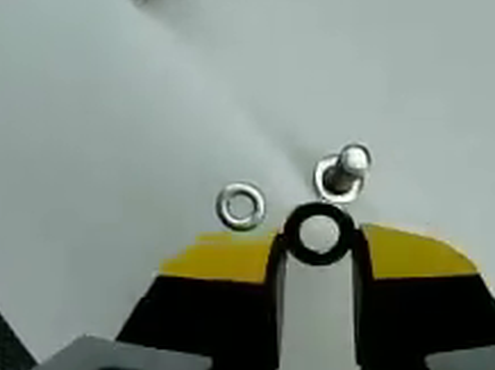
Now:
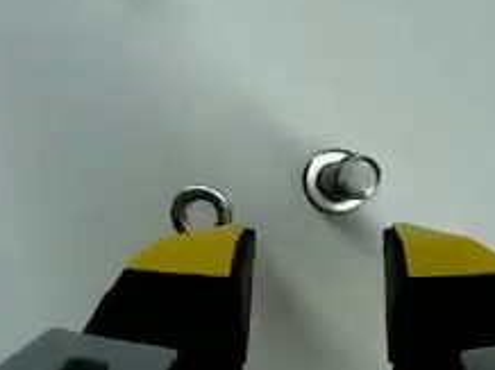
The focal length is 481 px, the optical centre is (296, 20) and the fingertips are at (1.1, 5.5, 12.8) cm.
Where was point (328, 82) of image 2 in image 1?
[335, 100]
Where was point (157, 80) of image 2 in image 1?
[201, 101]
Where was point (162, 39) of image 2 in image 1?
[204, 68]
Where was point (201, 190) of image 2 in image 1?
[235, 188]
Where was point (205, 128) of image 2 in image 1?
[239, 138]
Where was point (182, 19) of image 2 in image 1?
[220, 52]
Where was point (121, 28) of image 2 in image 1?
[168, 61]
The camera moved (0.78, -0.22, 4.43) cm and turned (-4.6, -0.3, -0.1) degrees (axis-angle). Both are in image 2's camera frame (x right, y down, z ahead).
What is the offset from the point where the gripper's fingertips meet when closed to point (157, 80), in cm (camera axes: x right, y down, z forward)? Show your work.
Same point in image 1: (201, 101)
Lens distortion: small
Without the rotation = (201, 101) rotated by (4.6, 0.3, 0.1) degrees = (204, 62)
Disparity in x = 204 − 157 = 47 px
Pixels from centre = 204 − 296 = -92 px
Depth = (focal length × move right − pixels from centre × move ahead) ÷ disparity = (481 × 0.78 − (-92) × 4.43) ÷ 47 = (375.18 − (-407.56)) ÷ 47 = 782.74 ÷ 47 = 16.7 cm
Right of the camera ≈ -5.0 cm
Down from the camera ≈ 2.2 cm
From the fingertips = (right, down, depth) − fingertips = (-5.0, 2.2, 16.7) − (1.1, 5.5, 12.8) = (-6.1, -3.3, 3.9) cm
Between the fingers? no
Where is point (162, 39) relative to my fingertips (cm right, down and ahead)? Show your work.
Same point in image 1: (204, 68)
Lens distortion: small
Without the rotation = (204, 68) rotated by (4.6, 0.3, 0.1) degrees = (207, 29)
Disparity in x = 207 − 162 = 45 px
Pixels from centre = 207 − 296 = -89 px
Depth = (focal length × move right − pixels from centre × move ahead) ÷ disparity = (481 × 0.78 − (-89) × 4.43) ÷ 45 = (375.18 − (-394.27)) ÷ 45 = 769.45 ÷ 45 = 17.1 cm
Right of the camera = (x − centre x) × depth ÷ focal length = (162 − 296) × 17.1 ÷ 481 = -4.8 cm
Down from the camera = (y − centre y) × depth ÷ focal length = (39 − 20) × 17.1 ÷ 481 = 0.7 cm
From the fingertips = (right, down, depth) − fingertips = (-4.8, 0.7, 17.1) − (1.1, 5.5, 12.8) = (-5.9, -4.8, 4.3) cm
Between the fingers? no
